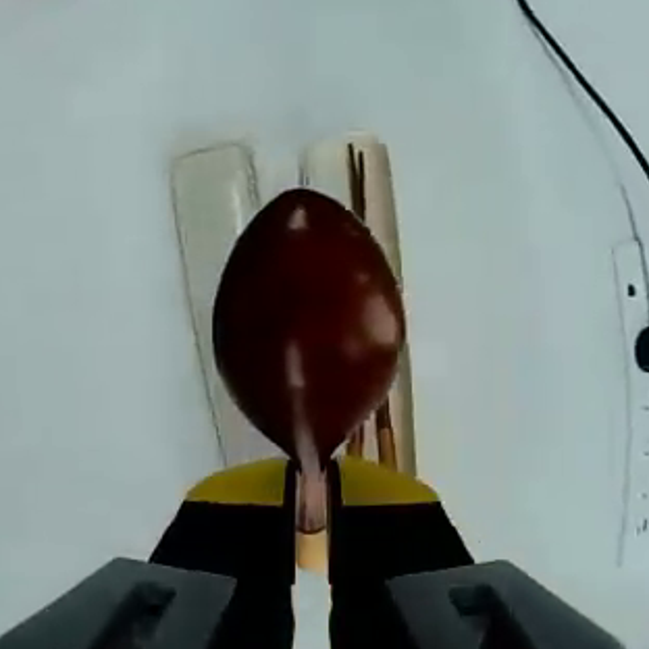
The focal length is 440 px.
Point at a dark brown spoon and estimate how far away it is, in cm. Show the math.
Location: (308, 306)
Edges: (224, 270), (386, 391)
Apparent span = √((386 - 224)² + (391 - 270)²) = 202 px
True span ≈ 5.8 cm
Depth = focal length · true span / apparent span = 440 · 5.8 / 202 = 12.6 cm
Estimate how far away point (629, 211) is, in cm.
29.1
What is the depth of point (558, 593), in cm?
23.6
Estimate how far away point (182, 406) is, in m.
0.246
